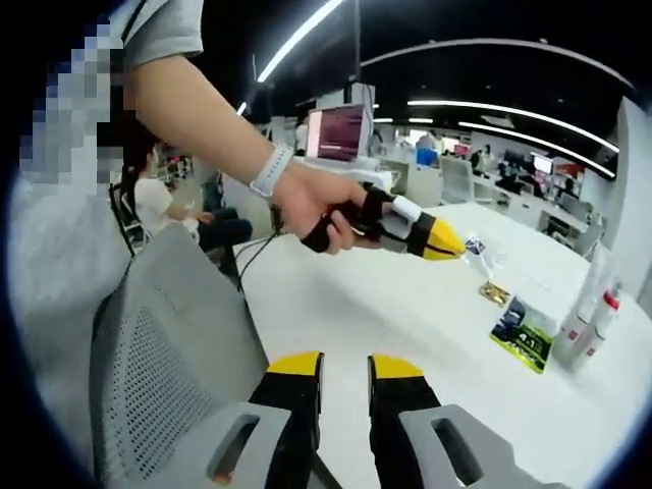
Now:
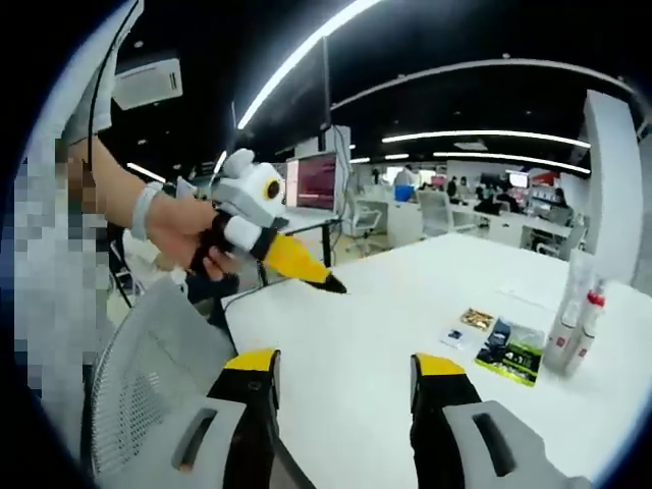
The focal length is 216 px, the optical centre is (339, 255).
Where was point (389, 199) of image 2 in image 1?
[411, 161]
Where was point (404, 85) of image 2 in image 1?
[435, 51]
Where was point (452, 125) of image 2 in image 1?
[482, 98]
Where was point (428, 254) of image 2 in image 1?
[448, 219]
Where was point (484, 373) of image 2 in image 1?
[496, 350]
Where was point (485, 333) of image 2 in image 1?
[501, 309]
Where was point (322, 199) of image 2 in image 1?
[344, 151]
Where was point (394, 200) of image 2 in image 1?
[416, 162]
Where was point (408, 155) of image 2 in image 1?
[432, 120]
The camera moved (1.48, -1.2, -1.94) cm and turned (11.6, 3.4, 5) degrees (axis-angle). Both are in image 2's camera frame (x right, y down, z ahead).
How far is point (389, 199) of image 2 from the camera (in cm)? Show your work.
Match in image 1: (411, 161)
Lens distortion: too large to triangulate
Estimated depth: about 312.9 cm
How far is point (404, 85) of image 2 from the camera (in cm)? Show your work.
Match in image 1: (435, 51)
Lens distortion: too large to triangulate
Estimated depth: about 246.3 cm
